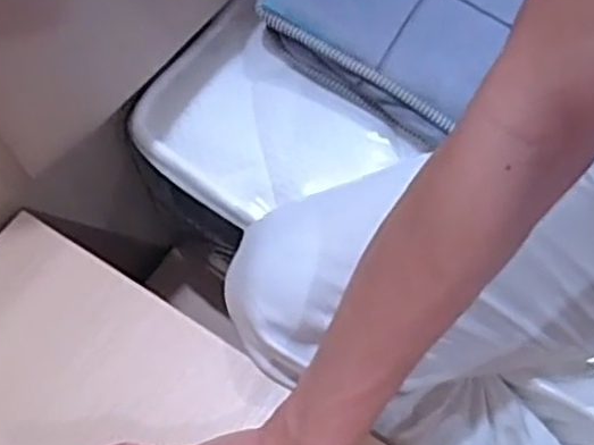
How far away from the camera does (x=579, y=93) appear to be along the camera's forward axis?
12.74 inches

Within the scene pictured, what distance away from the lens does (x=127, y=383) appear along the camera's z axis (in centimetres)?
55.6

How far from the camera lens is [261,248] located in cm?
53.4

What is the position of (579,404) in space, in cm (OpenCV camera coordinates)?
(20.5, 13.2, 53.9)

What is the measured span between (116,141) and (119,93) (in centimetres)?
9.8

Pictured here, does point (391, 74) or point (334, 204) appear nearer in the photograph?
point (334, 204)

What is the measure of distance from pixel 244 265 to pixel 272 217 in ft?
0.13

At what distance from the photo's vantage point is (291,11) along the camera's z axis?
639 mm

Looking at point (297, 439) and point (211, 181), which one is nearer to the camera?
point (297, 439)

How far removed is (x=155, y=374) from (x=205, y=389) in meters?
0.04

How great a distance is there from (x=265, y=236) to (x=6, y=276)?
209 mm

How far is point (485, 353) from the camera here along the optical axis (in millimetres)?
514

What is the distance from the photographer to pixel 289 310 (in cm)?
50.3

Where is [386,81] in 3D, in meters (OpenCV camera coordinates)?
(0.074, -0.115, 0.614)

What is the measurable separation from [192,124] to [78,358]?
0.21m

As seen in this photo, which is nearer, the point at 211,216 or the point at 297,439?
the point at 297,439

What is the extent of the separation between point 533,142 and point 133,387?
0.34 meters

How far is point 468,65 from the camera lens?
602 millimetres

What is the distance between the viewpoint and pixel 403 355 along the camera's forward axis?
0.41 metres

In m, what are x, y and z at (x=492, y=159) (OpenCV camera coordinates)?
(0.091, -0.029, 0.346)

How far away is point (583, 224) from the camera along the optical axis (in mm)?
494

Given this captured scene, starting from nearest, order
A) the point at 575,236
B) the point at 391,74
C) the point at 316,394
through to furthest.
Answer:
1. the point at 316,394
2. the point at 575,236
3. the point at 391,74

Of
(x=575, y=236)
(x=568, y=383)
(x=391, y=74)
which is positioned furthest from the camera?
(x=391, y=74)
